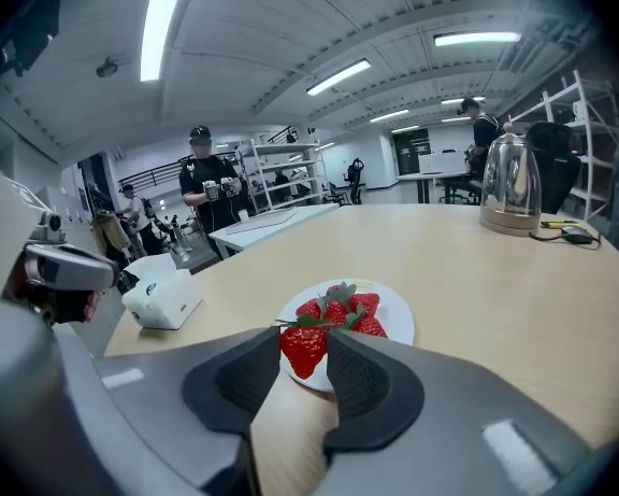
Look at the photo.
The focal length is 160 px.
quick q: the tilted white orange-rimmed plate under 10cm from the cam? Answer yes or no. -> not in this picture
In this picture, how far from the camera is the point at (x=341, y=129)? Round it. -> approx. 467cm
Locate a white plate and estimate the distance from the camera (centimeters). -> (x=393, y=303), 17cm
